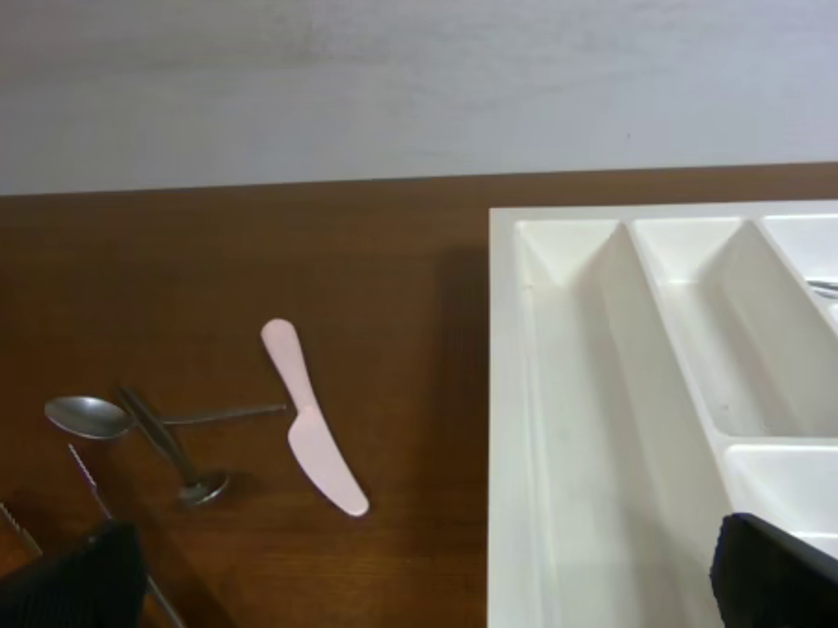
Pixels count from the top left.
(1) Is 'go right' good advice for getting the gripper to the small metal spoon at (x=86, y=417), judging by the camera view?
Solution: no
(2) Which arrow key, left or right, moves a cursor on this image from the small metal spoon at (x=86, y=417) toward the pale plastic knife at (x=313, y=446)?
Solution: right
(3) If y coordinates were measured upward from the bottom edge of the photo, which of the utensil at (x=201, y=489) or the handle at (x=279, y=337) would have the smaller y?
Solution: the utensil
